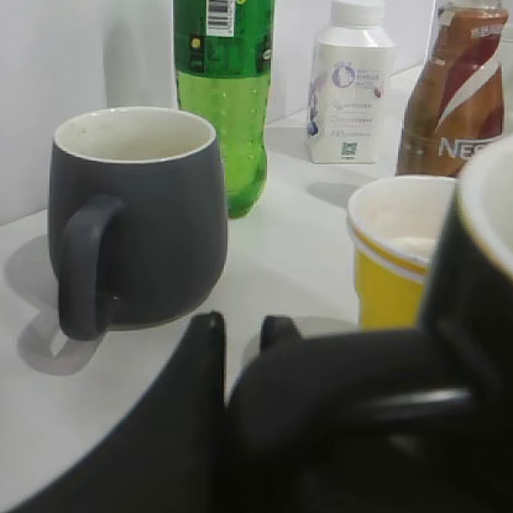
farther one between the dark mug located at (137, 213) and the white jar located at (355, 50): the white jar
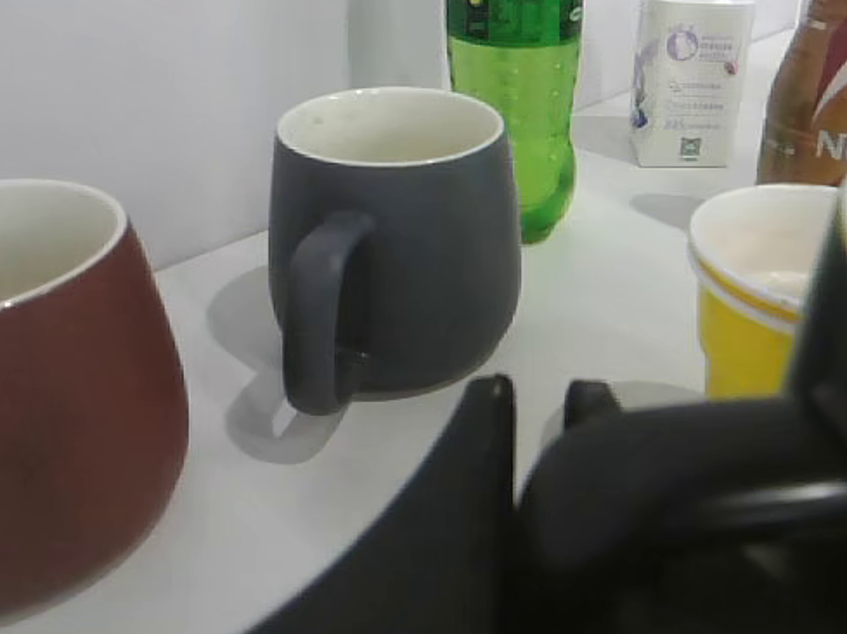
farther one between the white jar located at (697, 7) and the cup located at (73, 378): the white jar
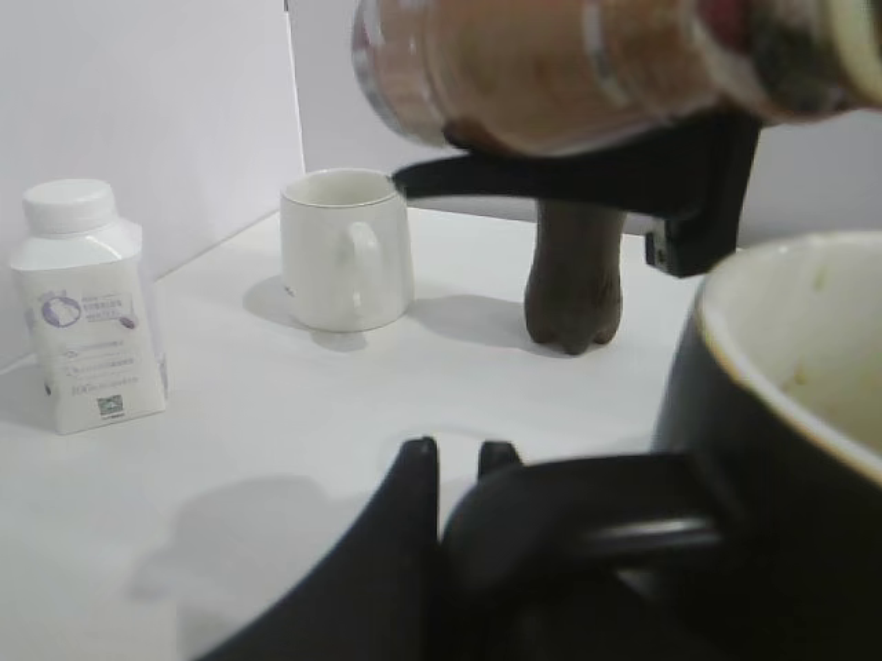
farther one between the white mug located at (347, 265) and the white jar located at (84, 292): the white mug
